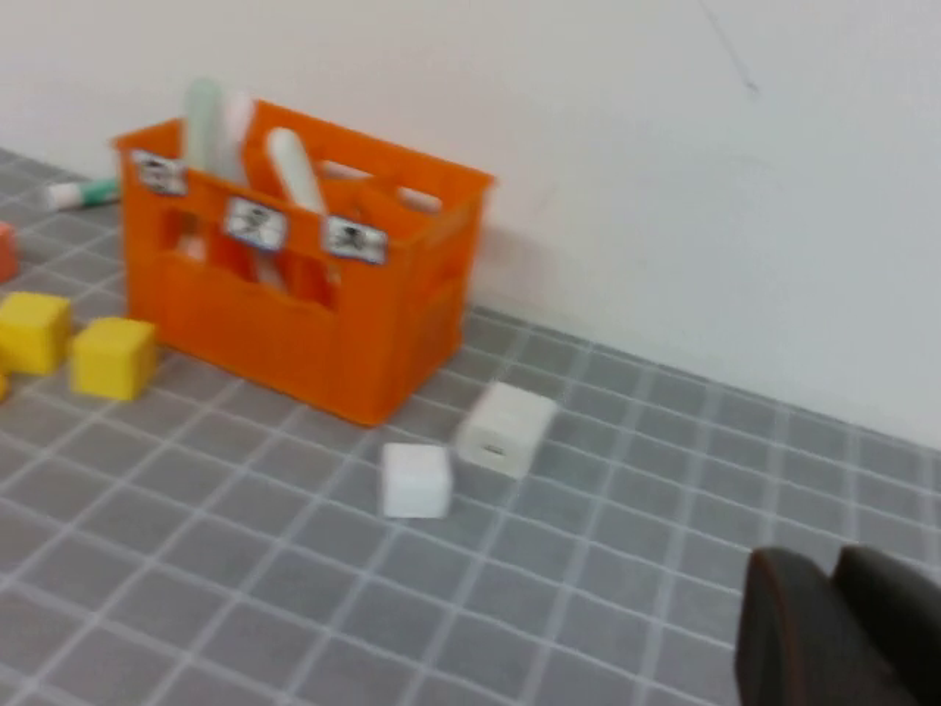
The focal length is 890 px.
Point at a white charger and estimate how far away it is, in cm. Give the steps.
Position in the image: (502, 433)
Opposite edges: (471, 413), (539, 445)
Apparent span = sqrt((539 - 471)^2 + (445 - 413)^2) = 75 px
Real span ≈ 4.5 cm
Distance from the camera = focal length * real span / apparent span = 890 * 4.5 / 75 = 53.4 cm
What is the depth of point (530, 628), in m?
0.445
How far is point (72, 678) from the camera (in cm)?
37.9
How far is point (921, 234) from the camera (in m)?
0.580
